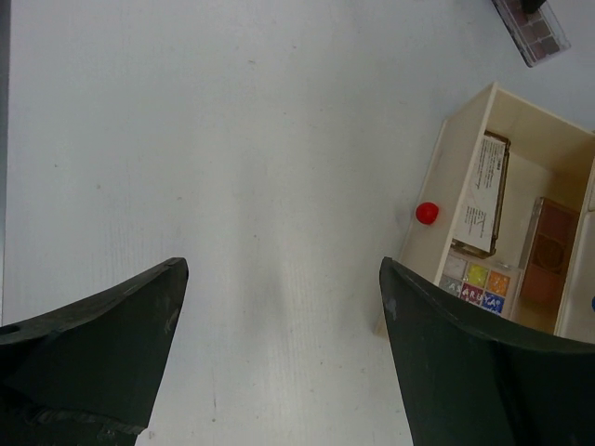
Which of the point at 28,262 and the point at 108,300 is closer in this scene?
the point at 108,300

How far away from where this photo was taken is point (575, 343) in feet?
0.231

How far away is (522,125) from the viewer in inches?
12.79

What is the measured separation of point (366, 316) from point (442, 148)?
0.175 metres

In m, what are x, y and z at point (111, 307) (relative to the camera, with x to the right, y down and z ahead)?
(-0.048, 0.020, 0.093)

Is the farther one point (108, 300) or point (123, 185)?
point (123, 185)

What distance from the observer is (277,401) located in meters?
0.302

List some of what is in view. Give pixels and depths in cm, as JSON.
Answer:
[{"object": "brown palette", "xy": [548, 252], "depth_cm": 35.0}, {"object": "printed flat box", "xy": [483, 195], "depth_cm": 32.0}, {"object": "red knob", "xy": [427, 212], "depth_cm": 30.3}]

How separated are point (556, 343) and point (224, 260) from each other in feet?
0.873

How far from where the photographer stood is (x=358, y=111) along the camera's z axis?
35.0 centimetres

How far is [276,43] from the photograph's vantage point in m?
0.345

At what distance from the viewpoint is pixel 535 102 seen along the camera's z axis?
387mm

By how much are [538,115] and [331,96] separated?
0.590ft

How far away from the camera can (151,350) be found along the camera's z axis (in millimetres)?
116

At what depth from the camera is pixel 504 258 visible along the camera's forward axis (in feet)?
1.152

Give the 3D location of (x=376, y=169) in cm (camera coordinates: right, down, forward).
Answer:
(7.5, -5.6, 34.5)

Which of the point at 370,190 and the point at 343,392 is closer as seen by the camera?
the point at 343,392

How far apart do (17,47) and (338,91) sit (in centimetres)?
28.0
